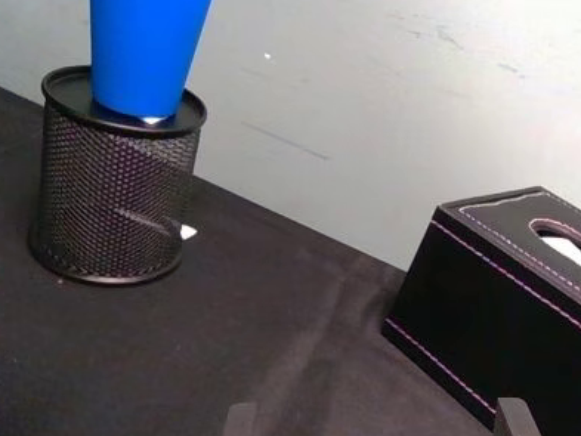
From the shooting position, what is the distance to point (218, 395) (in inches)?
11.21

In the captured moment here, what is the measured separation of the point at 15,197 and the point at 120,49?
0.15 m

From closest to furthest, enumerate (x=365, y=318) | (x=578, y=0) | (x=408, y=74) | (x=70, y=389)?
(x=70, y=389)
(x=365, y=318)
(x=578, y=0)
(x=408, y=74)

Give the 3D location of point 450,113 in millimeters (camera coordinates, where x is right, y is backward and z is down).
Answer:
(177, -638, -117)

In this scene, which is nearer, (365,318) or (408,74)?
(365,318)

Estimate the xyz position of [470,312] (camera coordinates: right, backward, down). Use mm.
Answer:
(98, -310, 52)

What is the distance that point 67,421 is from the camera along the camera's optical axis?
251 millimetres

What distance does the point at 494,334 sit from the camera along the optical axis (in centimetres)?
30.1

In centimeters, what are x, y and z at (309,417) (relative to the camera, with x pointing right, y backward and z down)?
(1.0, -28.7, 10.0)

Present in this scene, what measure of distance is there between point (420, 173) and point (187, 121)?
0.42 m

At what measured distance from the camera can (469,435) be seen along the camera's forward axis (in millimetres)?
305

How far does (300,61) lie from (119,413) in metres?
0.52

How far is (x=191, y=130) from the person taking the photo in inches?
12.19

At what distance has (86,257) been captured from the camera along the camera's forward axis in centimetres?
32.4

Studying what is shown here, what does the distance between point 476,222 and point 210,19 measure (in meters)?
0.52

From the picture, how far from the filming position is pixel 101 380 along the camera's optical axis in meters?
0.27

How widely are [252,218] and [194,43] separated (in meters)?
0.17

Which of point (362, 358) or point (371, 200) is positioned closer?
point (362, 358)

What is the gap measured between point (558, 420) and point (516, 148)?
0.40 metres

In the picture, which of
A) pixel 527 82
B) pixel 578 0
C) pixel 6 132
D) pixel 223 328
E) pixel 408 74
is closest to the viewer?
pixel 223 328

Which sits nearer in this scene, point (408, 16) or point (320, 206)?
point (408, 16)

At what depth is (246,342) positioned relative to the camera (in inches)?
12.72

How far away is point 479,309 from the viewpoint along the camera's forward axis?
0.30 metres
